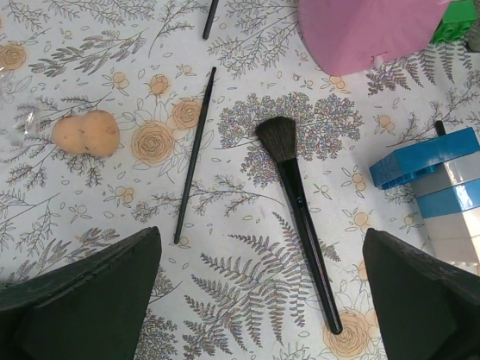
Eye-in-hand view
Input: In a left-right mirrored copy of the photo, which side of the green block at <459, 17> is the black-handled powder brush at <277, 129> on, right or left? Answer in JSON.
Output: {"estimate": "right"}
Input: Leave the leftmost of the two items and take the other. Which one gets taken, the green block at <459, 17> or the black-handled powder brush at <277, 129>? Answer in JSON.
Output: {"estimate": "the green block"}
